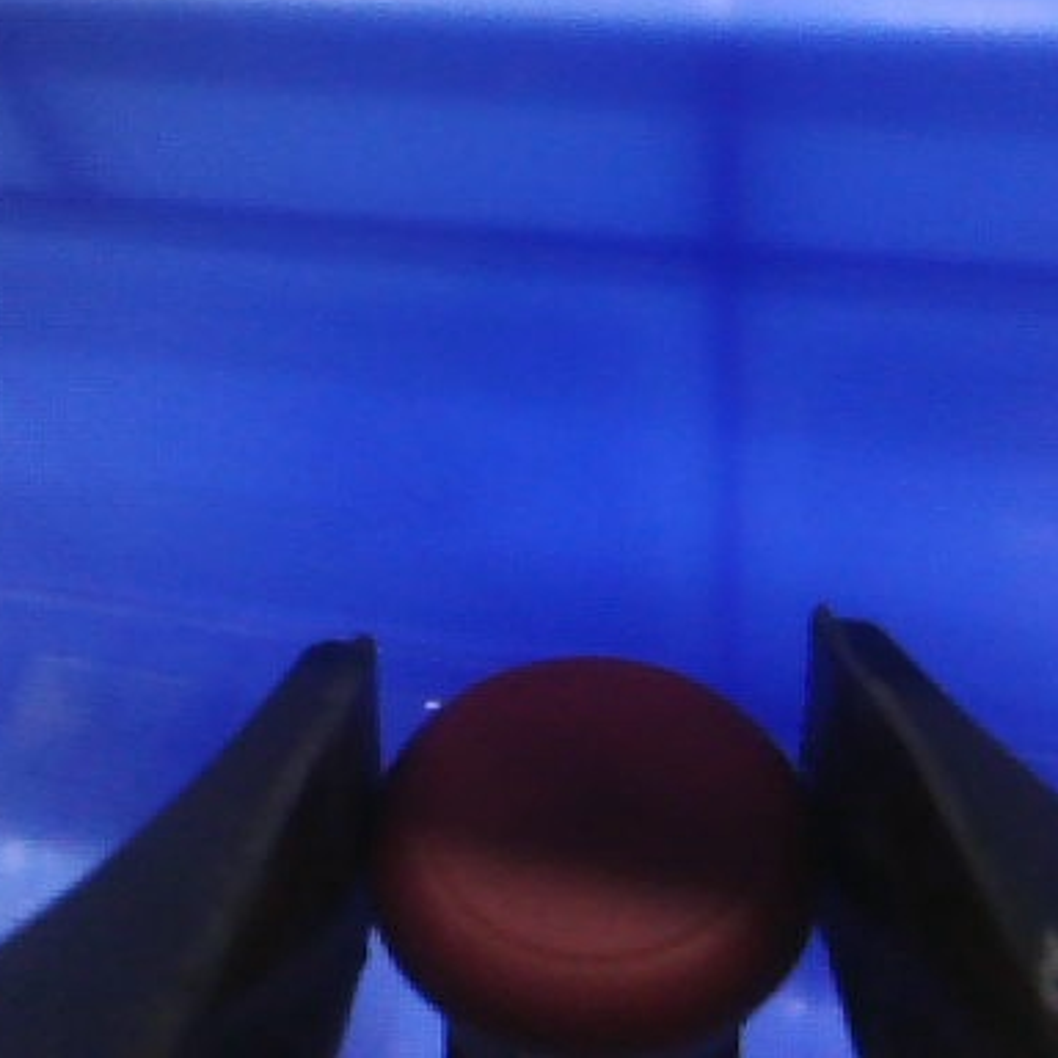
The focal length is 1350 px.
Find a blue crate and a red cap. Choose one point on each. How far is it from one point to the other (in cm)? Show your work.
Blue crate: pixel (205, 293), depth ~ 16.4 cm
Red cap: pixel (590, 872), depth ~ 9.6 cm
Gap in the image plane ~ 6.4 cm
Depth gap = 16.4 - 9.6 = 6.8 cm
Total distance = sqrt(gap in the image plane**2 + depth gap**2) = sqrt(6.4**2 + 6.8**2) = 9.3 cm
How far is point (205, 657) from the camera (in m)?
0.259
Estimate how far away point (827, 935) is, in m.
0.108
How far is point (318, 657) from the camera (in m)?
0.109
